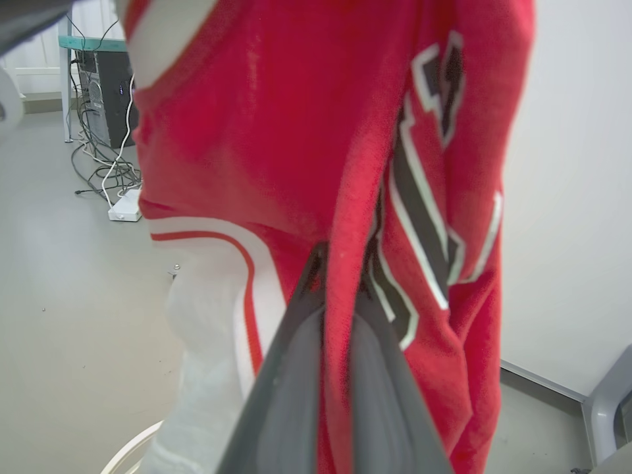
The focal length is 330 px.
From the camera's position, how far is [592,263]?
49.8cm

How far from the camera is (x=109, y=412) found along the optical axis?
57.5 centimetres

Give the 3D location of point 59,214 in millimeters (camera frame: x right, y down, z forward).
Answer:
(-876, -78, 1133)

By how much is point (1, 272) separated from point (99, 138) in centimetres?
111.9

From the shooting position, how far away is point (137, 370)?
0.652m

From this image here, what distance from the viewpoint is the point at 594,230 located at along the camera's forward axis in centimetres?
48.1

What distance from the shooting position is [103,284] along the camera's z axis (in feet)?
2.809

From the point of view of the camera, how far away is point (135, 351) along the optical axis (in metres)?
0.689

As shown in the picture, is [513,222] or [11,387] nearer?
[513,222]

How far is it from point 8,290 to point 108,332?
318 mm

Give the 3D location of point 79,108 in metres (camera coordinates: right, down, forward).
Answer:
(-1.249, -0.682, 1.740)

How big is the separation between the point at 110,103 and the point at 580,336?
2015mm

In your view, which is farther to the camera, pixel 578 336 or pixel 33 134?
pixel 33 134

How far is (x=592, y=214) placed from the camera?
1.557ft

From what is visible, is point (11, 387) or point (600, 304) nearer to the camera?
point (600, 304)

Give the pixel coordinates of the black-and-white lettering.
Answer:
[419,210]

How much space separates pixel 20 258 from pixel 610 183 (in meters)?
1.360

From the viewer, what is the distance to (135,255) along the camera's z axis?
97.0cm
